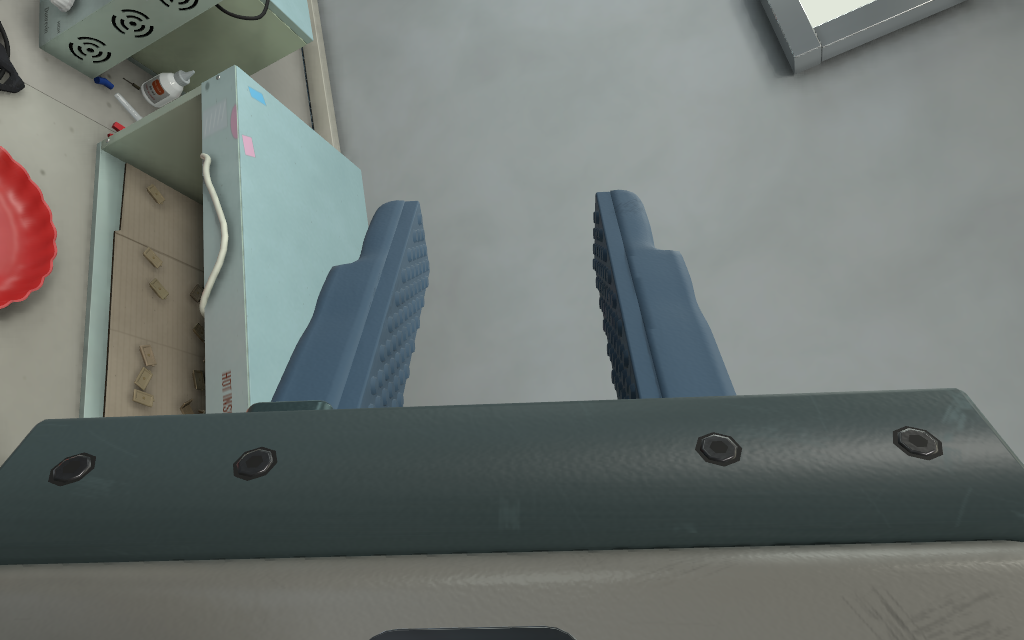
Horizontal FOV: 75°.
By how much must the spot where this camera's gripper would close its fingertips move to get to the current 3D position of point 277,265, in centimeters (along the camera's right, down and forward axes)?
(-25.1, -3.7, 55.0)

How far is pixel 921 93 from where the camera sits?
95.6 centimetres

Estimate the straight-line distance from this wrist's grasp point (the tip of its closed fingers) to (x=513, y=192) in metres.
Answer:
1.036

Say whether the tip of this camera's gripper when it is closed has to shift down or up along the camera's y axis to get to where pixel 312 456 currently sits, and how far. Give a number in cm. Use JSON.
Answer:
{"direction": "down", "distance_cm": 3.6}

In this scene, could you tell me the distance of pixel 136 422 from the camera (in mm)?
80

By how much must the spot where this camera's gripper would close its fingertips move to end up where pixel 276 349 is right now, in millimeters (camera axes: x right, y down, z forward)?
(-235, 51, 502)

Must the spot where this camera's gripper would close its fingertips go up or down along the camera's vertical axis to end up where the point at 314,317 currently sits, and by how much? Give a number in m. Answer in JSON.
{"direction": "down", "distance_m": 0.021}

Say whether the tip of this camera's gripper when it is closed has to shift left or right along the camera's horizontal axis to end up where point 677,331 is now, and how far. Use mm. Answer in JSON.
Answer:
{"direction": "right", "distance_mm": 28}

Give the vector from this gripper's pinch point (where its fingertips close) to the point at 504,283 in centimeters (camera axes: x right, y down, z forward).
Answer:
(-1.2, -4.1, 97.7)

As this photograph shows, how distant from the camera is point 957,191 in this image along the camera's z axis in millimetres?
906

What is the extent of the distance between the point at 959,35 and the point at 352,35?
1.115 m

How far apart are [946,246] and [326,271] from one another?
813mm

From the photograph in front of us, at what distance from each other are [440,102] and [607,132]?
0.356 meters

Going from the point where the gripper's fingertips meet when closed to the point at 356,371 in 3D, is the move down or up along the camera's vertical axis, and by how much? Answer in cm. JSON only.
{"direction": "down", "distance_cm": 3.0}

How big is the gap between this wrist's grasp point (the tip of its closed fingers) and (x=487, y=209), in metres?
1.043

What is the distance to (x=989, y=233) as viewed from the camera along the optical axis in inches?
34.60

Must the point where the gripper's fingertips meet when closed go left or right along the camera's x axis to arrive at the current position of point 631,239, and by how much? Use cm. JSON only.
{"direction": "right", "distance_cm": 2.5}

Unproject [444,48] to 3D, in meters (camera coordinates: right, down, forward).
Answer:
(-0.134, -0.540, 1.324)

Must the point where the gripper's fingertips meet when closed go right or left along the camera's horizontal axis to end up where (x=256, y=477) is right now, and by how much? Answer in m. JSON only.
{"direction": "left", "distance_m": 0.027}

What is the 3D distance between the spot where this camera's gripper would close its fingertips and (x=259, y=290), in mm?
568
